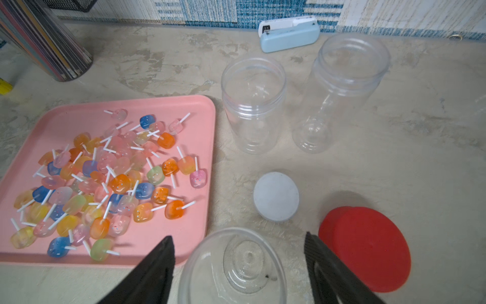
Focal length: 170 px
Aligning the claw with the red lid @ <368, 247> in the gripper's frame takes 11.7 centimetres to the right and 5.6 centimetres down.
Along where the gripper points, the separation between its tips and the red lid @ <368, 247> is 4.1 centimetres.
